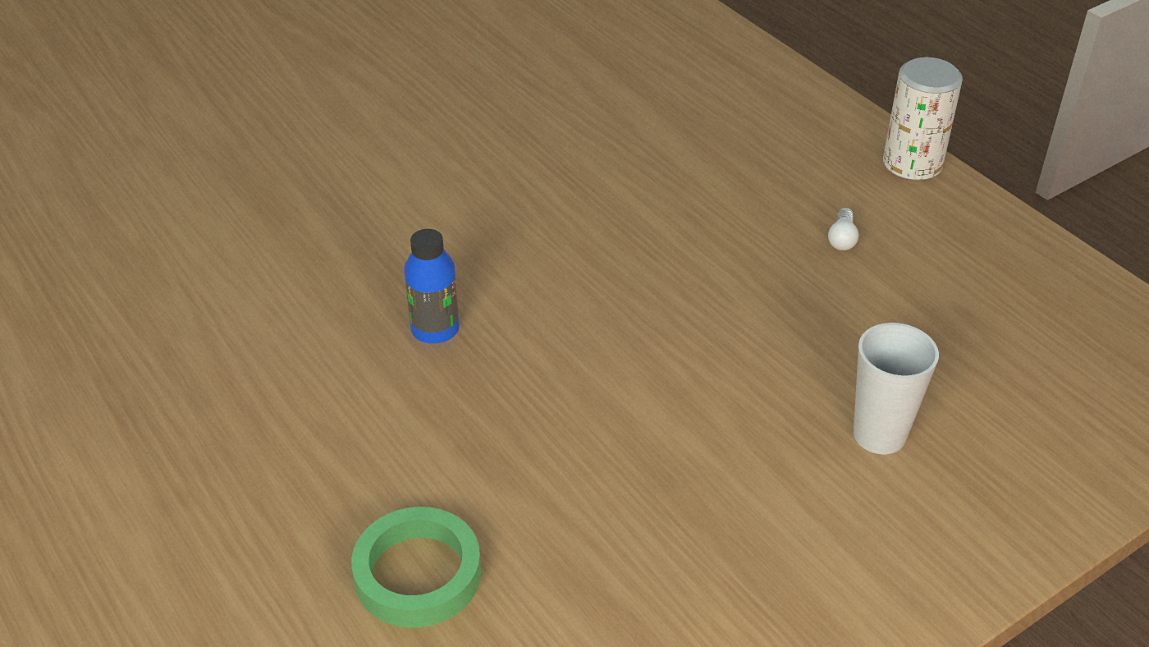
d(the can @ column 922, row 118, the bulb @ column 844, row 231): 0.16 metres
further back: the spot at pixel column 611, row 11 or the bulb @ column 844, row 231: The spot at pixel column 611, row 11
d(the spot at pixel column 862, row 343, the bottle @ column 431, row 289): 0.40 metres
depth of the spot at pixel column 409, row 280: 1.29 metres
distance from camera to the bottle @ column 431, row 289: 1.29 metres
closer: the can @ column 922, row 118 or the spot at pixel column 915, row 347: The spot at pixel column 915, row 347
